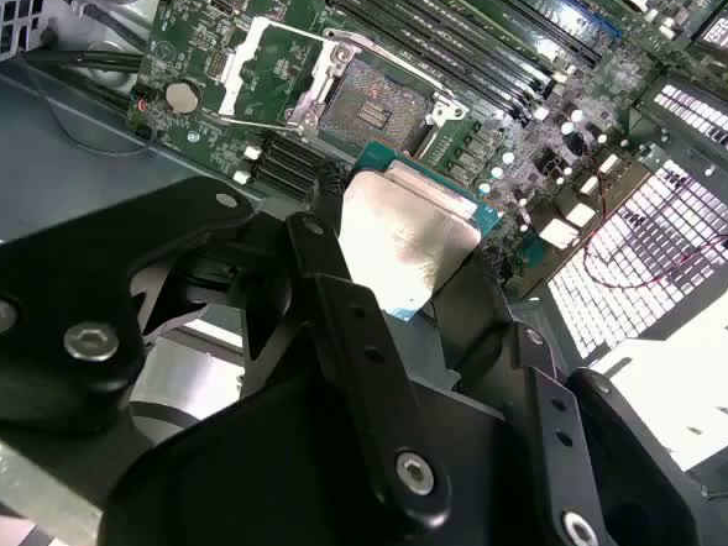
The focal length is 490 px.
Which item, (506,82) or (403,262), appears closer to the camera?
(403,262)

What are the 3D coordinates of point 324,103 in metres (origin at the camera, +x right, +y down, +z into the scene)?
(-0.025, -0.109, 0.312)

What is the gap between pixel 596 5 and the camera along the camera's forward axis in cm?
27.6

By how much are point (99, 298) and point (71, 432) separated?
0.018 metres

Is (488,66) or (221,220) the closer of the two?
(221,220)

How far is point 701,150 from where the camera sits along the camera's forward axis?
0.261 m

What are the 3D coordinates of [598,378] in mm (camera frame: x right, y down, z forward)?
(54, 24, 113)

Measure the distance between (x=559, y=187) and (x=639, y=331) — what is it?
124 millimetres

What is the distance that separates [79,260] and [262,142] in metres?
0.263

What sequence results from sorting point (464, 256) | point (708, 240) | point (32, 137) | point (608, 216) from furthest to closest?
1. point (608, 216)
2. point (32, 137)
3. point (708, 240)
4. point (464, 256)

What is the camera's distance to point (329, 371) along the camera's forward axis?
77 mm

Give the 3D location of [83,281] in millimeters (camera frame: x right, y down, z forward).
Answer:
(-40, 1, 70)

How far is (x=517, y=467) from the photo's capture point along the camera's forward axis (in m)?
0.080

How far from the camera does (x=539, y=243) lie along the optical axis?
1.197ft

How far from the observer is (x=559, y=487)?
0.072 meters

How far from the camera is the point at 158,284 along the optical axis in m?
0.089

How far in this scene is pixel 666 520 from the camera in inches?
3.28

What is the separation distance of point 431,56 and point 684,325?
0.664 ft

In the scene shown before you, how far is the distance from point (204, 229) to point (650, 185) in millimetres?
295

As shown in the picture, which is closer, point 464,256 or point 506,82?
point 464,256

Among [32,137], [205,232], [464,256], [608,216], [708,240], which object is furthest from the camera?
[608,216]

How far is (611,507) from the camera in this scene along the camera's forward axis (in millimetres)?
93

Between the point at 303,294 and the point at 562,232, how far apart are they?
0.287 metres
